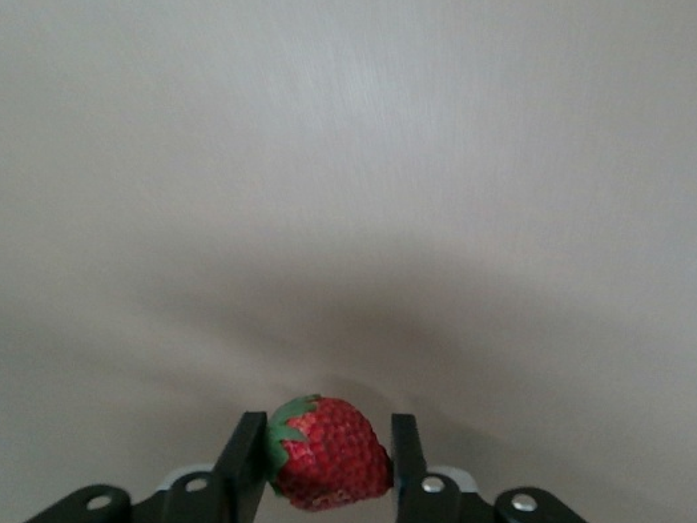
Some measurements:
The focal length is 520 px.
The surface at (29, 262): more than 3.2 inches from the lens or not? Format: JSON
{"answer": true}
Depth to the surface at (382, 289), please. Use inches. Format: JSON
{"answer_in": 7.8}
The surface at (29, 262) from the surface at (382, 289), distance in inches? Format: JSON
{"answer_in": 5.5}
